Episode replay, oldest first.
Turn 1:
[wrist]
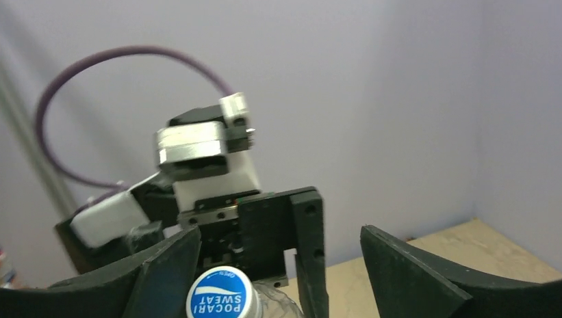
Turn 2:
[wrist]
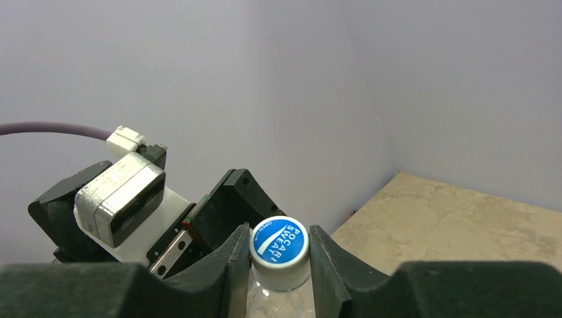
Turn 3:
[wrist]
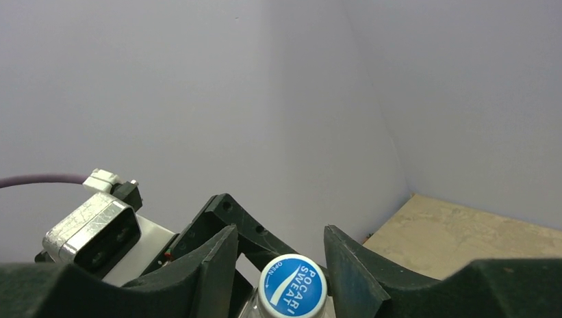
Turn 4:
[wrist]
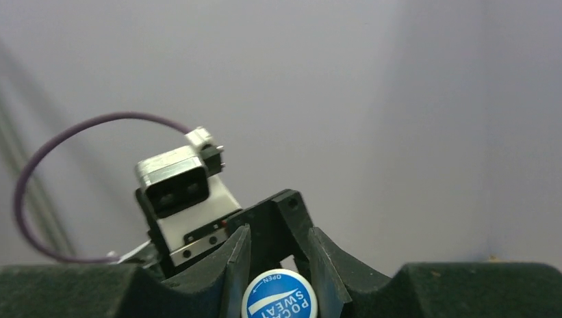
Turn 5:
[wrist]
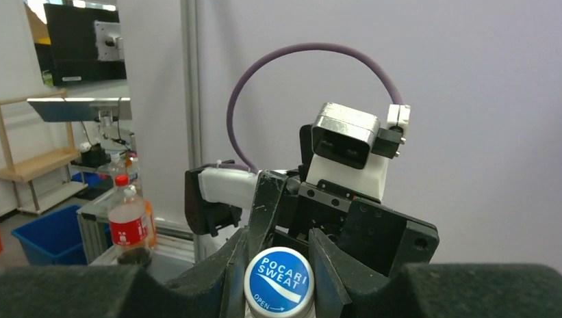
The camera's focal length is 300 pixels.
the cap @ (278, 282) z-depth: 11.3 cm
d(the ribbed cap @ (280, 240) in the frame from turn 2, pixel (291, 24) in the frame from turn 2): 69.7 cm
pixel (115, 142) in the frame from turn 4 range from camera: 64.0 cm
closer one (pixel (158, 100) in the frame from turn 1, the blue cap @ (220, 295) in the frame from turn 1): the blue cap @ (220, 295) in the frame from turn 1
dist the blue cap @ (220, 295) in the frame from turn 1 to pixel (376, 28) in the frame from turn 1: 70.0 cm
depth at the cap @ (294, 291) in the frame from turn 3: 11.7 cm
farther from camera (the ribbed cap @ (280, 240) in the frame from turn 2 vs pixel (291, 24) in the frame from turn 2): pixel (291, 24) in the frame from turn 2
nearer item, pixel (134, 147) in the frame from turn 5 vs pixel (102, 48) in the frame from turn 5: pixel (102, 48) in the frame from turn 5
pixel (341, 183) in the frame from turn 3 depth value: 84.8 cm
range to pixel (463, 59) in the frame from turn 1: 73.2 cm
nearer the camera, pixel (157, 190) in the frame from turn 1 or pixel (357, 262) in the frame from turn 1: pixel (157, 190) in the frame from turn 1
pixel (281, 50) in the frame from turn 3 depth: 72.2 cm
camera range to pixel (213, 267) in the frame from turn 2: 8.5 cm
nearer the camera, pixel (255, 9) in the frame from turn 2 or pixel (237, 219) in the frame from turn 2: pixel (237, 219) in the frame from turn 2
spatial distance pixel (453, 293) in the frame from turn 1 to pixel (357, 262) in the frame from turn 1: 82.6 cm
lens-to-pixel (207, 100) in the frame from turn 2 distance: 66.7 cm
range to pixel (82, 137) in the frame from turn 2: 56.9 cm
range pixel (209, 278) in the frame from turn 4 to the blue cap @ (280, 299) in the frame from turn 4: 3.1 cm
